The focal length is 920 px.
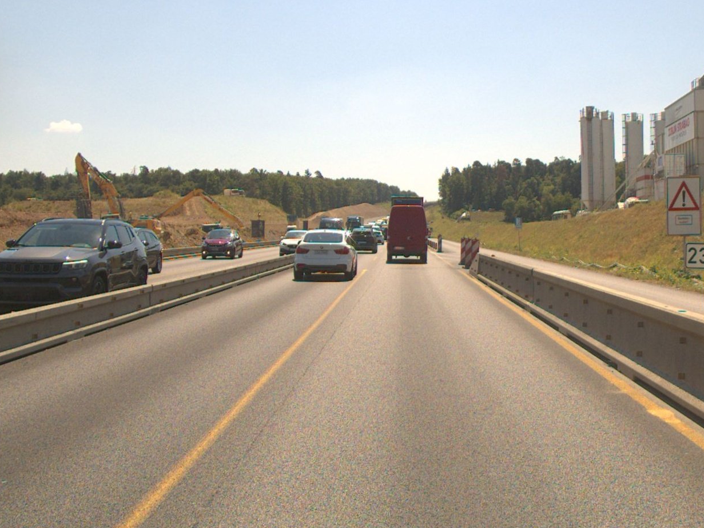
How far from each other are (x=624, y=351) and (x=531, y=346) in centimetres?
206

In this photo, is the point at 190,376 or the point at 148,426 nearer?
the point at 148,426

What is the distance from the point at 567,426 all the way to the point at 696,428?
101 cm

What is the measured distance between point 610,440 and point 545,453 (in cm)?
68

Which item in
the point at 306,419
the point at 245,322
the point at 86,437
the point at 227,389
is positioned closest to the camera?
the point at 86,437

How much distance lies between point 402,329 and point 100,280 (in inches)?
220

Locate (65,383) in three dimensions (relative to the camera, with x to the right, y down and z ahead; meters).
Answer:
(-2.85, 1.13, 9.57)

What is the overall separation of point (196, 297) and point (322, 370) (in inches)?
409

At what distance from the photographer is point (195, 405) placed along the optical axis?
8.27 metres

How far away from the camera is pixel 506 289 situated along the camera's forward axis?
21.9 meters

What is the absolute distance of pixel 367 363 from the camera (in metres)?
10.8

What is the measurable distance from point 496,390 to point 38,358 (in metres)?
5.58

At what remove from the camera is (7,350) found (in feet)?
35.8

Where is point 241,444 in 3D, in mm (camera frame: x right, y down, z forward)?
(-781, 1219, 6720)

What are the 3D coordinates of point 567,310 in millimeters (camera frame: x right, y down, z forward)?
(3380, 703, 14356)

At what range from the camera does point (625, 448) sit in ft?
21.3

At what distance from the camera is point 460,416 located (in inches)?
305

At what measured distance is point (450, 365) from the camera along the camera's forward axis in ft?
34.4

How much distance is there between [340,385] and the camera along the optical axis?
9.17 meters

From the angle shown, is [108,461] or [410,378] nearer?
[108,461]

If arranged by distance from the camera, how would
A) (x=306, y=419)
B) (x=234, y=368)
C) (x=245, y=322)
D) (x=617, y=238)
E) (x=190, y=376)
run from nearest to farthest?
1. (x=306, y=419)
2. (x=190, y=376)
3. (x=234, y=368)
4. (x=245, y=322)
5. (x=617, y=238)

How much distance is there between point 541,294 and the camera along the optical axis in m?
16.9

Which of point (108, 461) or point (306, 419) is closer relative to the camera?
point (108, 461)
